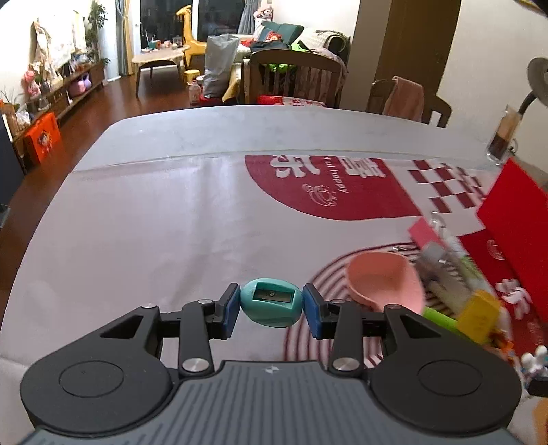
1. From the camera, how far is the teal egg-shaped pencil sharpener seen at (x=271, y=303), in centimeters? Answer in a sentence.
The teal egg-shaped pencil sharpener seen at (x=271, y=303) lies at roughly 13.1 cm from the camera.
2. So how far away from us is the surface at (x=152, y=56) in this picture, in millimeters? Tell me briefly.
The surface at (x=152, y=56) sits 2434 mm from the camera.
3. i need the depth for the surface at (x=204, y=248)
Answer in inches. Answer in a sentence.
Relative to the camera, the surface at (x=204, y=248) sits at a depth of 8.8 in.
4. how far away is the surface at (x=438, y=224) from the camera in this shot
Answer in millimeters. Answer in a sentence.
Seen from the camera, the surface at (x=438, y=224) lies at a depth of 265 mm.
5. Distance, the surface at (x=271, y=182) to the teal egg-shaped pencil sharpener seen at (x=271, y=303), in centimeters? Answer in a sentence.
The real-world distance between the surface at (x=271, y=182) and the teal egg-shaped pencil sharpener seen at (x=271, y=303) is approximately 19.1 cm.
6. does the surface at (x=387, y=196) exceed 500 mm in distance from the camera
nope
